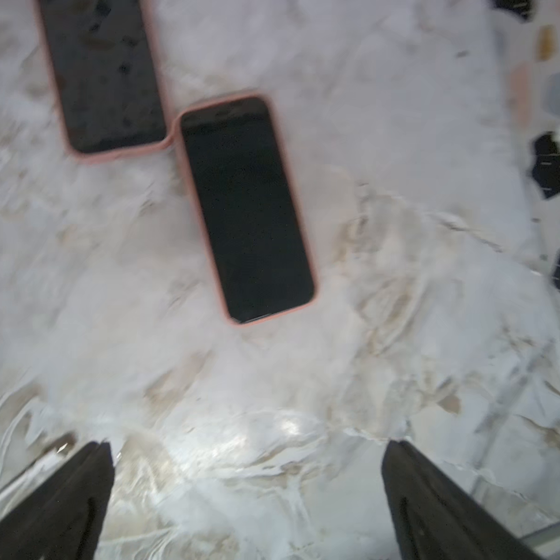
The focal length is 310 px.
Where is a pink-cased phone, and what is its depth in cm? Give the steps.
Location: (214, 101)
Opposite edges: (198, 220), (297, 194)
Span in pixels = sqrt((297 - 198)^2 + (220 - 194)^2) = 102 px
Physical span: about 7.4 cm
Distance = focal length * physical span / span in pixels = 310 * 7.4 / 102 = 22.5 cm
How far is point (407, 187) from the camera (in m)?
0.253
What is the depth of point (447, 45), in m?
0.259
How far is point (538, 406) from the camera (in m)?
0.266
